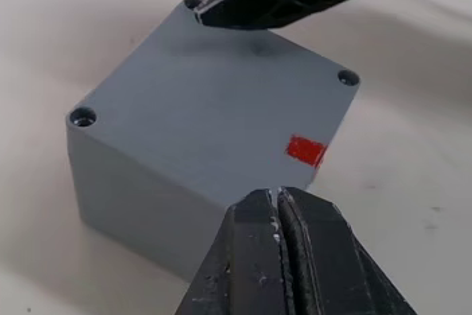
[request] Width across the lid, please. I need it in cm. Digits only.
[reply] 6.7
[request] What distance separates the lid from the camera? I need it in cm. Digits only.
[reply] 16.5
